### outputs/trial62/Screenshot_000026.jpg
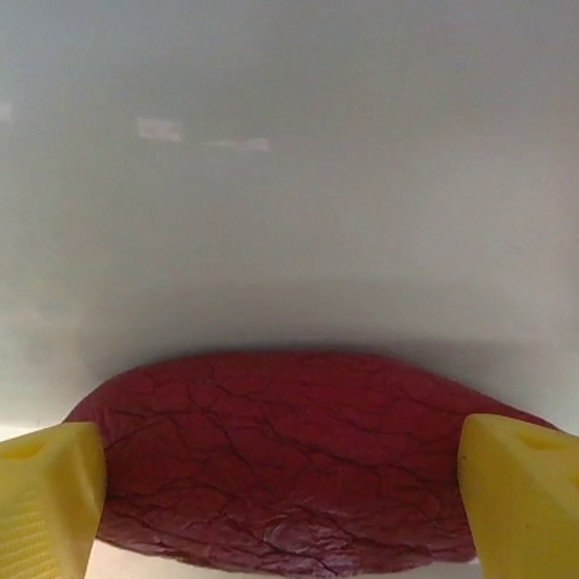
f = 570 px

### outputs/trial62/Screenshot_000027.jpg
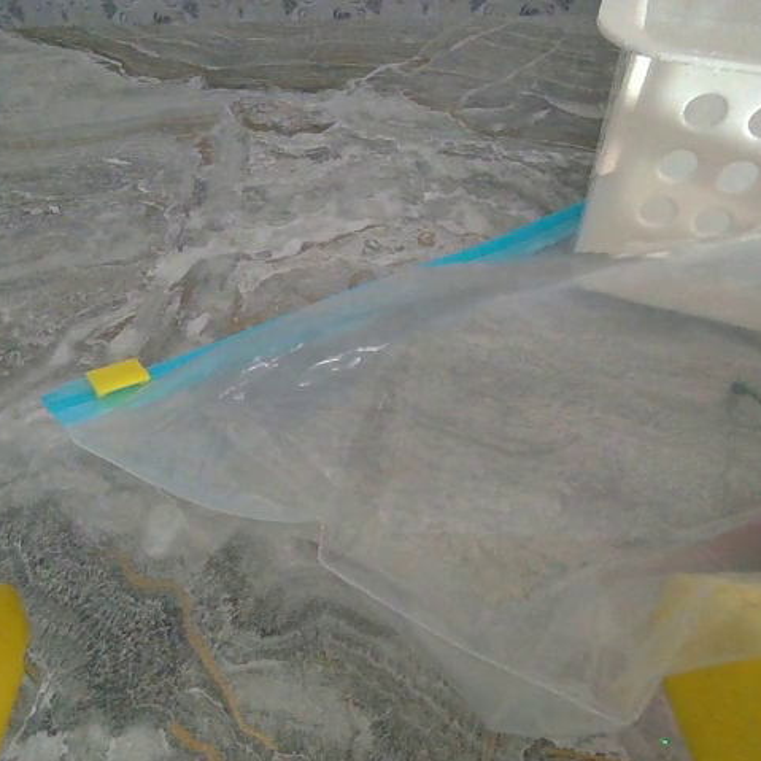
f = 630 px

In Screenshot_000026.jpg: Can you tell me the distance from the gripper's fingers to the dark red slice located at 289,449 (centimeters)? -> approx 0.3 cm
